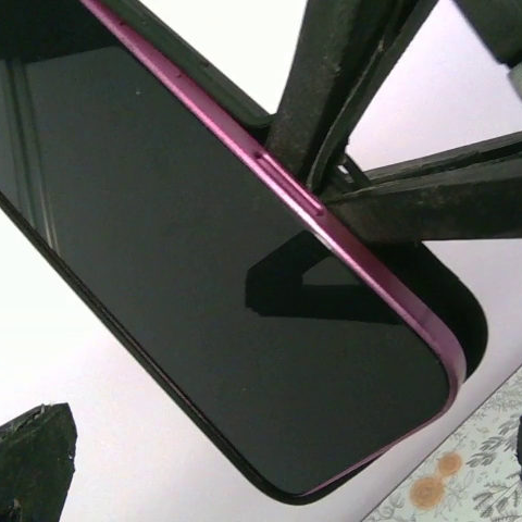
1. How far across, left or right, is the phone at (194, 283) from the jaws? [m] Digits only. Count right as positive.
-0.024
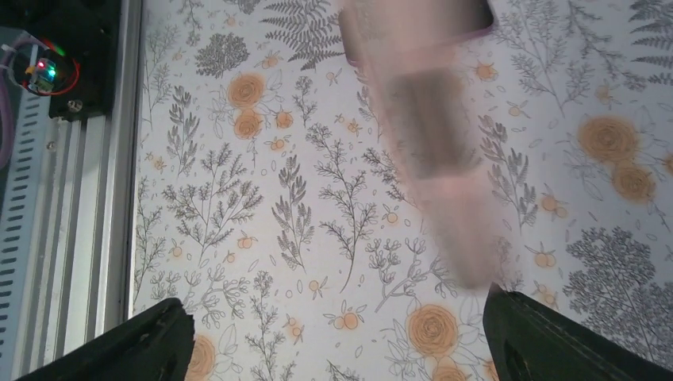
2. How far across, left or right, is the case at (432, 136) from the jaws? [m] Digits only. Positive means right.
0.079
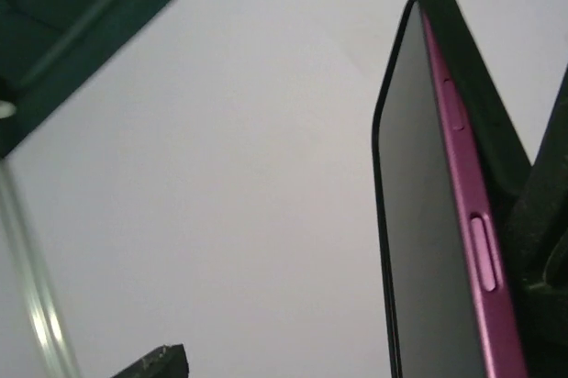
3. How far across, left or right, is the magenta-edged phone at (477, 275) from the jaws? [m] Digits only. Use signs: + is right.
0.031
